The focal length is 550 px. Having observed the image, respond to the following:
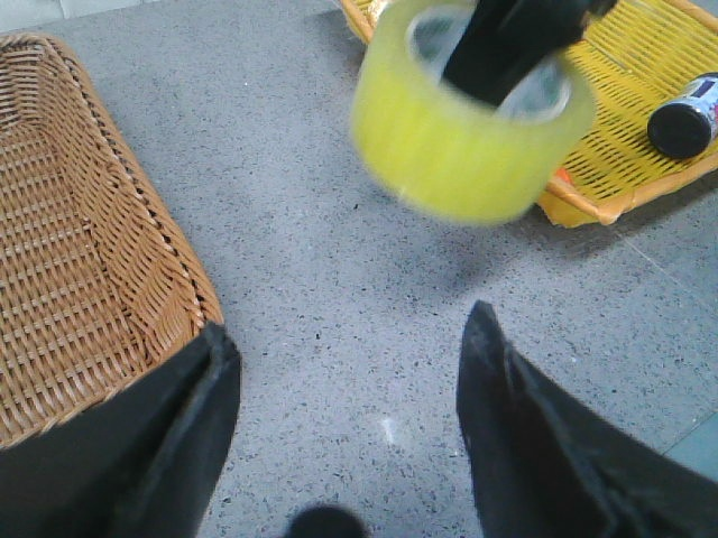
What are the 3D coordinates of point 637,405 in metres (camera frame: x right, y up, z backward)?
(0.158, -0.092, -0.316)

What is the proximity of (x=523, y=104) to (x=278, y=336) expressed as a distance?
193mm

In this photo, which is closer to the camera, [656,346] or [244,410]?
[244,410]

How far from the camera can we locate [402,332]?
0.342m

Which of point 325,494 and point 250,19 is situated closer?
point 325,494

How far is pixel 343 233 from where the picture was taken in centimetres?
39.5

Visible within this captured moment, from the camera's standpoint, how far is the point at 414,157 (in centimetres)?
24.1

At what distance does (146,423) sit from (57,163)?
391mm

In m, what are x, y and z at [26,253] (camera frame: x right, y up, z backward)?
(-0.211, -0.006, -0.351)

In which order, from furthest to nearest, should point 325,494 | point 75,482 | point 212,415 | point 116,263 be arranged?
point 116,263
point 325,494
point 212,415
point 75,482

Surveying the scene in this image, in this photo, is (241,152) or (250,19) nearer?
(241,152)

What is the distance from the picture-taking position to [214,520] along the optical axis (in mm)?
266

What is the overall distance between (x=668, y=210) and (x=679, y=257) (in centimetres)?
4.8

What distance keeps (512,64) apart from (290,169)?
220 mm

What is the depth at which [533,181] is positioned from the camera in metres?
0.249

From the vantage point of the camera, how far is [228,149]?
0.452 meters

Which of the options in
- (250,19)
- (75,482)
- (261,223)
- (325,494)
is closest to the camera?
(75,482)

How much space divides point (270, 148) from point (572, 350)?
276mm

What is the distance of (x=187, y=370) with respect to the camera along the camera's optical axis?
0.297 feet

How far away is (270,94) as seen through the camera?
50.7cm

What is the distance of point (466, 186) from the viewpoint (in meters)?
0.242

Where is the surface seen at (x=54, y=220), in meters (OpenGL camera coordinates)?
(-0.203, 0.016, -0.369)

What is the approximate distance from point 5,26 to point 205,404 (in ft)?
2.027
